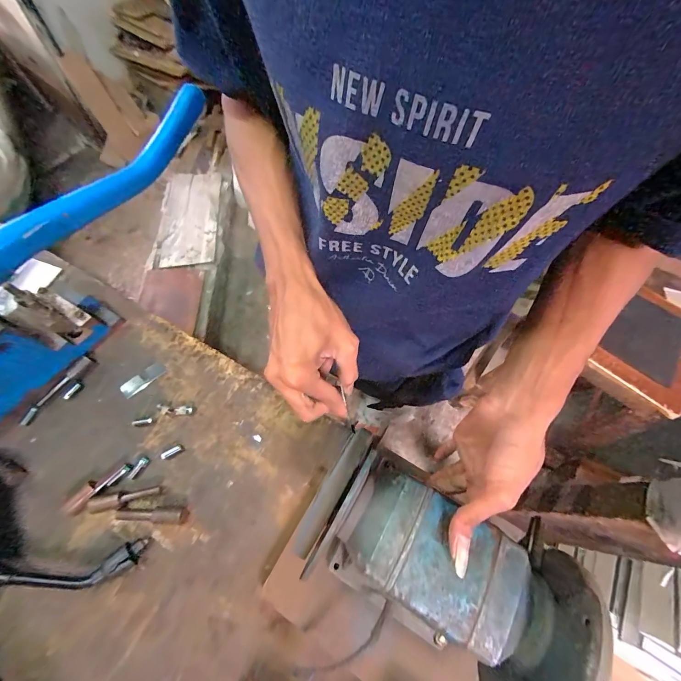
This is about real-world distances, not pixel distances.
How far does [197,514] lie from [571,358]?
17.46 inches

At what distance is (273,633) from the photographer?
352 millimetres

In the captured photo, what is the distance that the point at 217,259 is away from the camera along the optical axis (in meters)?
1.435

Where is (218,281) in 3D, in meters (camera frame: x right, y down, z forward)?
(-0.530, -0.256, 1.394)

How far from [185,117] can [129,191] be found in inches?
5.98

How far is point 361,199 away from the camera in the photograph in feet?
0.702

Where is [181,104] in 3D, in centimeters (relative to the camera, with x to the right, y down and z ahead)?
(-24.7, -36.8, 49.9)

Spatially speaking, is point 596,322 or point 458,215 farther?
point 596,322

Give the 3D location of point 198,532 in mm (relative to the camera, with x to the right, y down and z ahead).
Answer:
(-175, 236, 393)

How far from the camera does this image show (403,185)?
0.191m

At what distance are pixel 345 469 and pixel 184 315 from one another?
3.908 feet

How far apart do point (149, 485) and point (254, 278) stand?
1183 mm

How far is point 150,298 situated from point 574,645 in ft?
4.722

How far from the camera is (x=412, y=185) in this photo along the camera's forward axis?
188mm

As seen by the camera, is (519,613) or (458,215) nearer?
(458,215)

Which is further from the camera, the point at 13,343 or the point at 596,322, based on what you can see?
the point at 13,343

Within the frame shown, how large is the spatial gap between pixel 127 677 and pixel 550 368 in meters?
0.523

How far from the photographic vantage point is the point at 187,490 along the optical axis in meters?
0.417

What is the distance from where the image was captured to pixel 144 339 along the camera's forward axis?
0.509m

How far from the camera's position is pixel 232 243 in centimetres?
153.9

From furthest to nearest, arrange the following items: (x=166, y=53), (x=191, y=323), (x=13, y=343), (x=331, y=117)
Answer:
(x=166, y=53), (x=191, y=323), (x=13, y=343), (x=331, y=117)

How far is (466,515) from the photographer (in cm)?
25.1

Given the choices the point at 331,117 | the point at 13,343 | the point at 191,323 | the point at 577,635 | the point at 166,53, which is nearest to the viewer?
the point at 331,117
